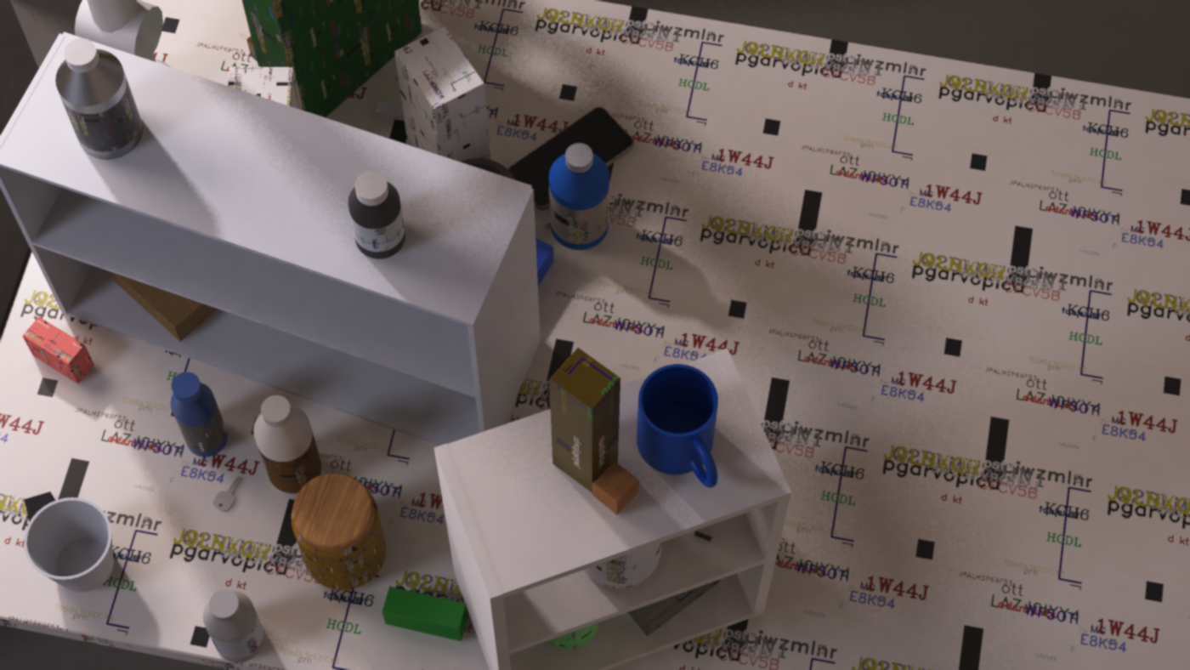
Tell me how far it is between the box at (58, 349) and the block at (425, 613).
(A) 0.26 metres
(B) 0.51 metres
(B)
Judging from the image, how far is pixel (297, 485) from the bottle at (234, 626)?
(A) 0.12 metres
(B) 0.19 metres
(B)
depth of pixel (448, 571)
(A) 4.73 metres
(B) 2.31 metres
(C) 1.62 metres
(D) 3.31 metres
(B)
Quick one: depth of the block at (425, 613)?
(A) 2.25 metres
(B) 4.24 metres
(A)
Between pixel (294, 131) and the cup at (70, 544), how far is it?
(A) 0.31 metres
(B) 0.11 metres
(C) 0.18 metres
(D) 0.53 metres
(D)
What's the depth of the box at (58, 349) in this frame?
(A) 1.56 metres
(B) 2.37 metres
(B)
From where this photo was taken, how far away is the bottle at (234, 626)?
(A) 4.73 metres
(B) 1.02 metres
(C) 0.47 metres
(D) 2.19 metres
(D)
